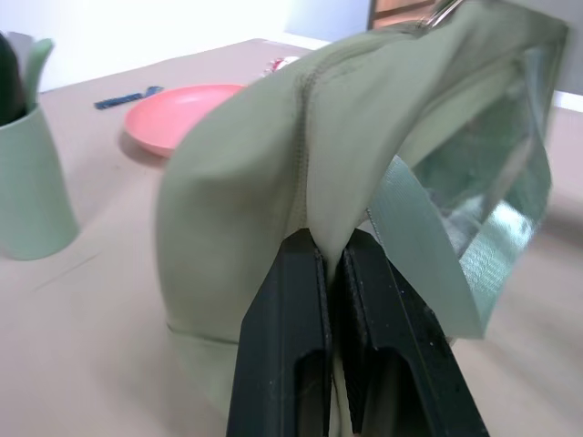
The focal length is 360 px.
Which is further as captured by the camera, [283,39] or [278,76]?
[283,39]

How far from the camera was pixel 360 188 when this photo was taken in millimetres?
80

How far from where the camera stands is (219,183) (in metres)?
0.10

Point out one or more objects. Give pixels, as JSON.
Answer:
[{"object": "pink plate", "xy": [177, 114]}]

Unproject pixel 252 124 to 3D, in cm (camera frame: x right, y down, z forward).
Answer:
(-1.1, -2.7, 10.3)

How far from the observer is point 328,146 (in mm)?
89

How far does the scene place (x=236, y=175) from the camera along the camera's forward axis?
9.9 centimetres

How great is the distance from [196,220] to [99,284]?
18.9 centimetres

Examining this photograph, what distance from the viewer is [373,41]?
0.11 metres

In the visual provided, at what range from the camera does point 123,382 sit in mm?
198

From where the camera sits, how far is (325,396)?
61 millimetres

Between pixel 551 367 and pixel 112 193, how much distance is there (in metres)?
0.38

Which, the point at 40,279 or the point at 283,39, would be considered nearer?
the point at 40,279

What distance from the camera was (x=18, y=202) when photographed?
24.0 cm

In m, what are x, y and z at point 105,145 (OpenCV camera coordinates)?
(-0.221, -0.089, 0.423)

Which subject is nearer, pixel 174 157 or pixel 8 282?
pixel 174 157

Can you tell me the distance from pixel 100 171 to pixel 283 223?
0.34m

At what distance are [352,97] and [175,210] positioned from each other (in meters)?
0.06
